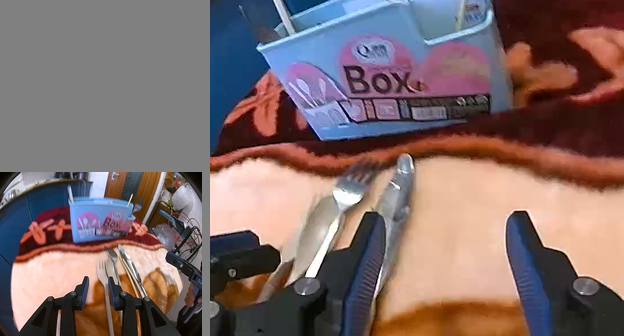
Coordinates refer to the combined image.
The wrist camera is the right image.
Work out how far the surface at (292, 207) is from the camera's viewpoint.
(A) 38.7cm
(B) 27.2cm
(B) 27.2cm
Q: distance between the surface at (476, 31) and the surface at (292, 207)?
(A) 19.5cm
(B) 73.6cm
(C) 37.9cm
(A) 19.5cm
Not the pixel distance, the real one: how far is the surface at (333, 306) from the surface at (530, 63)?
(A) 26.9cm
(B) 109.5cm
(C) 54.3cm
(A) 26.9cm
Range to the surface at (476, 31)?
(A) 3.6cm
(B) 21.5cm
(C) 11.9cm
(D) 6.5cm
(B) 21.5cm
Taking 50cm as the threshold, is the surface at (338, 191) beyond it from the camera?
(A) Yes
(B) No
(B) No
How far does the camera sit from the surface at (530, 63)?
(A) 28.6cm
(B) 53.2cm
(A) 28.6cm
Could you figure out which of the surface at (489, 67) and the surface at (333, 306) is farther away?
(A) the surface at (489, 67)
(B) the surface at (333, 306)
(A) the surface at (489, 67)
